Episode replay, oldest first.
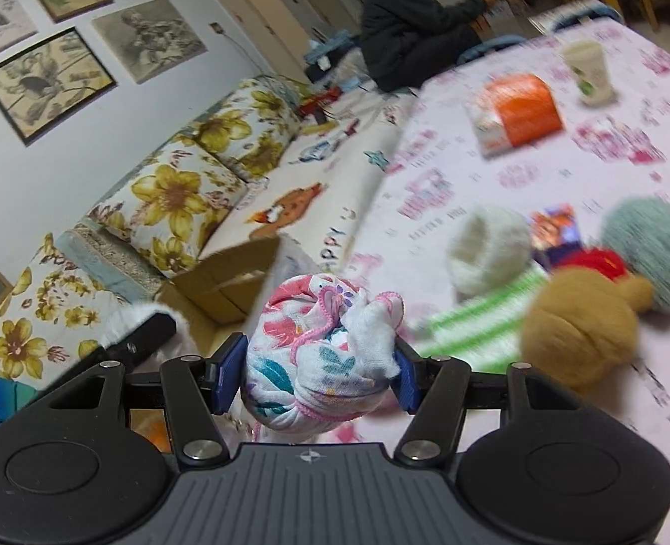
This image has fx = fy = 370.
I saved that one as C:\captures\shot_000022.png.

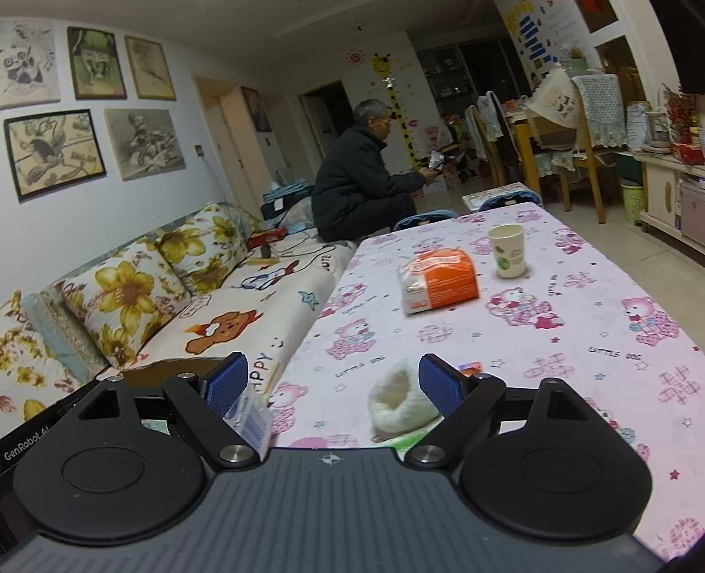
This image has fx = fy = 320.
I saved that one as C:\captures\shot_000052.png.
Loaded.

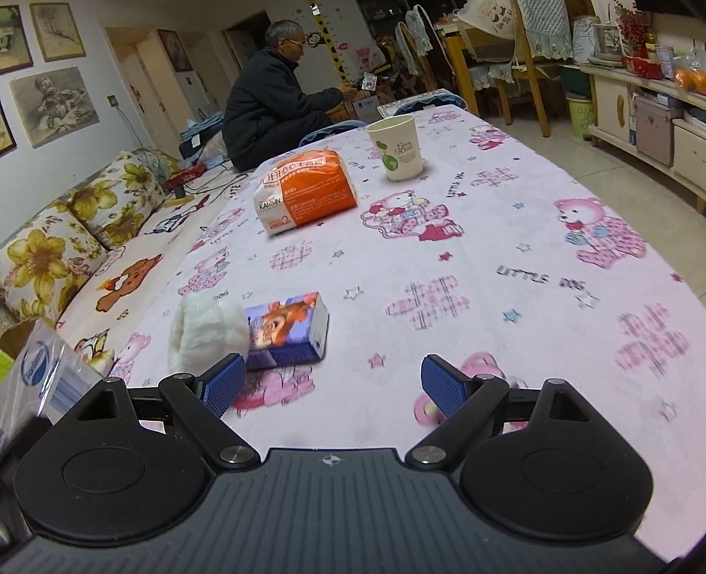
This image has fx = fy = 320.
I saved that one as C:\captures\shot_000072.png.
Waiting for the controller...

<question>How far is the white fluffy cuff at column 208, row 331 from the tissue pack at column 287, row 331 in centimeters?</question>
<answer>4.5 centimeters.</answer>
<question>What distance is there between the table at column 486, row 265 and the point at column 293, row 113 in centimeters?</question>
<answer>107.9 centimeters.</answer>
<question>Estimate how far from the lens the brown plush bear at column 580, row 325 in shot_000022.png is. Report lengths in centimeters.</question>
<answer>12.9 centimeters.</answer>
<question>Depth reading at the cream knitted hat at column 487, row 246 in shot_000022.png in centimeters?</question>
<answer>22.1 centimeters.</answer>
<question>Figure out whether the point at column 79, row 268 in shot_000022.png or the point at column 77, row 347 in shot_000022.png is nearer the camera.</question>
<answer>The point at column 77, row 347 in shot_000022.png.</answer>
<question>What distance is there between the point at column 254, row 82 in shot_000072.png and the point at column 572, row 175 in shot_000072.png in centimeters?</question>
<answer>119.9 centimeters.</answer>
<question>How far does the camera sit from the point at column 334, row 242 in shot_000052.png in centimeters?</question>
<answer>135.7 centimeters.</answer>
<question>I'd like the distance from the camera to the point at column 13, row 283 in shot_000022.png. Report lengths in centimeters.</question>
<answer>74.3 centimeters.</answer>
